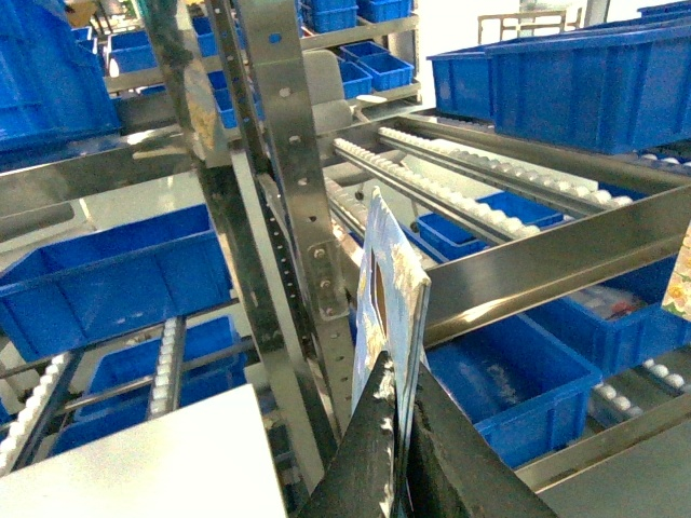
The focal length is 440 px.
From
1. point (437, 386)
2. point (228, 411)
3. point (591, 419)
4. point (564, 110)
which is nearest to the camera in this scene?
point (437, 386)

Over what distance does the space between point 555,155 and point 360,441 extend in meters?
0.86

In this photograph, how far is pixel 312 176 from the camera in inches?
20.63

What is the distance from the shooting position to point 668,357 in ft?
3.53

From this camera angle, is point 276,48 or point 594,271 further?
point 594,271

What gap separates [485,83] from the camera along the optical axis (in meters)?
1.01

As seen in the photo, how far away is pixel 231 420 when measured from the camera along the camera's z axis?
545 mm

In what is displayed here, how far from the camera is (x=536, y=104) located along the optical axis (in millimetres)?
832

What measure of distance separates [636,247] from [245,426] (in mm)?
561

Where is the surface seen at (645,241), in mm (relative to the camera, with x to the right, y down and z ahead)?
(387, -37, 589)

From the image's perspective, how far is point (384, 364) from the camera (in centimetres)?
8.6

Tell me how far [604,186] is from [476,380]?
535 mm

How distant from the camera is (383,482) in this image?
2.50 inches

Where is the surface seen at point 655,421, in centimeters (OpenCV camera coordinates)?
(61.7, 31.9, 90.4)

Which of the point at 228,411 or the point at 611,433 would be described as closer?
the point at 228,411

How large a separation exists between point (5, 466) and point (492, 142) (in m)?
1.05

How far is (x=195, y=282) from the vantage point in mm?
963
